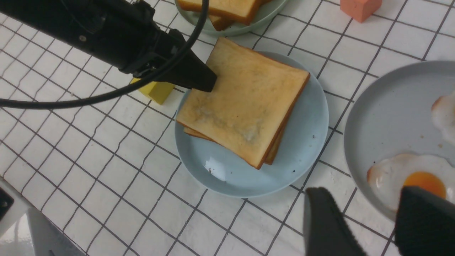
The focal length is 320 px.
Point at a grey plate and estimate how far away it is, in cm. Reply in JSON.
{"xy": [389, 123], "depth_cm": 35.4}
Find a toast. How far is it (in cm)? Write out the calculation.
Position in the image: (237, 114)
Opposite edges: (218, 143), (264, 56)
Size in the image = √((264 - 218)² + (143 - 56)²) = 98 px
Actual size ≈ 11.3 cm
Distance from the camera = focal length · actual size / size in the image = 320 · 11.3 / 98 = 36.9 cm
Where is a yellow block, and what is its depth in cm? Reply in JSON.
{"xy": [157, 90], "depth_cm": 43.8}
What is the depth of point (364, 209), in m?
0.331
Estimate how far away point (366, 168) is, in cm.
34.3
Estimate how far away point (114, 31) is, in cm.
26.5
